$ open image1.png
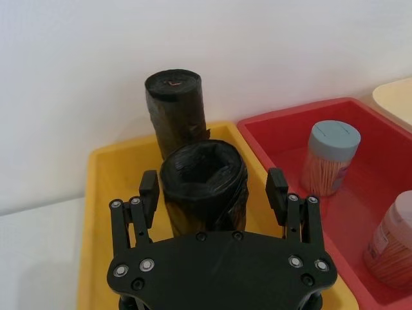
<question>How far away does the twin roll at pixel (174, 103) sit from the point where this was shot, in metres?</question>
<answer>0.194 metres</answer>
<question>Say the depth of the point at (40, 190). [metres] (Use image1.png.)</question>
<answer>0.319 metres</answer>
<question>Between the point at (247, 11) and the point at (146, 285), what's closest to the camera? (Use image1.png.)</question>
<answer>the point at (146, 285)</answer>
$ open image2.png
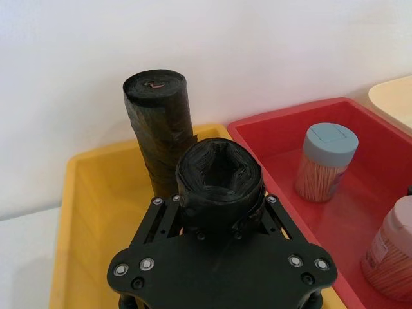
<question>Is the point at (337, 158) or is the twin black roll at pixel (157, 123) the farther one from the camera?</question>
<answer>the point at (337, 158)</answer>
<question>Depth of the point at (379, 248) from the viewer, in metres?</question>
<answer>0.213 metres</answer>
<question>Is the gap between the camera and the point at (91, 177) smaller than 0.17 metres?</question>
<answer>no</answer>
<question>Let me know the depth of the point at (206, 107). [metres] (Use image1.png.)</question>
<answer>0.319 metres</answer>
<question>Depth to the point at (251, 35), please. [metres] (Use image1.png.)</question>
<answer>0.274 metres</answer>
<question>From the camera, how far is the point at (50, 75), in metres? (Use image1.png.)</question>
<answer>0.236 metres</answer>
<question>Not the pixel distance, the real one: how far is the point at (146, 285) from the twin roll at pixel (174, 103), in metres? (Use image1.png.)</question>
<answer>0.131 metres</answer>
